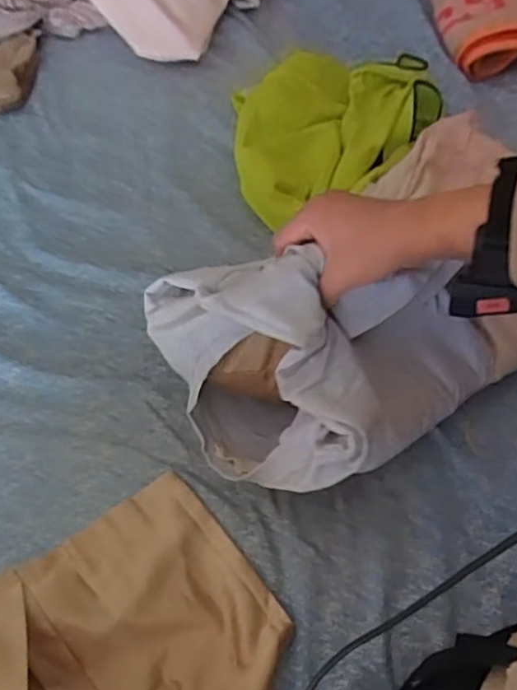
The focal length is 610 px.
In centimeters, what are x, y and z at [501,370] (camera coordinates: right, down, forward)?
(25.7, 3.5, 66.3)

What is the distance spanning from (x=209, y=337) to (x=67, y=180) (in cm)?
47.3

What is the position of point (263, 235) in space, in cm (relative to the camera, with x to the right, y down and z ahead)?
(0.7, -12.8, 87.4)

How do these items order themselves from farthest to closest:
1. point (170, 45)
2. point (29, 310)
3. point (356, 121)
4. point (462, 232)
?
point (170, 45) → point (356, 121) → point (29, 310) → point (462, 232)

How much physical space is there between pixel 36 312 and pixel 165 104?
0.41 metres

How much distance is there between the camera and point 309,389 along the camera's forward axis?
0.50 meters

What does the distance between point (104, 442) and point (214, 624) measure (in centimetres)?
23.7

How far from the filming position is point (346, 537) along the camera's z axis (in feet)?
1.97

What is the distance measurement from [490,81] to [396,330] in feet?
2.13

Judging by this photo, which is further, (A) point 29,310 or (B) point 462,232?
(A) point 29,310

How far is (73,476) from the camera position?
2.093ft

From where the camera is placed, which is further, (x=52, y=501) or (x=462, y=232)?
(x=52, y=501)

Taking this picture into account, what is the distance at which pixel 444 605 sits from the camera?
0.55 m

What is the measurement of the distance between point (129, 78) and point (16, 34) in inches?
7.20

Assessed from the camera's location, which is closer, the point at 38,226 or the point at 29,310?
the point at 29,310

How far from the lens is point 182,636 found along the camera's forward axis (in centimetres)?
52.8

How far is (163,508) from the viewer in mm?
606

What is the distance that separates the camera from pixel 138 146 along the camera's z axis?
97.9 centimetres

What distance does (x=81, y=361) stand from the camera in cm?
73.2

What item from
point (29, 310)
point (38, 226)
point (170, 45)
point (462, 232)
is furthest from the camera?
point (170, 45)

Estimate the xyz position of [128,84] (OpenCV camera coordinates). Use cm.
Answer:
(-19.3, -35.9, 104.7)

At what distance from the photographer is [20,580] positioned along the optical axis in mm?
547

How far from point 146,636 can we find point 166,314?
11.77 inches
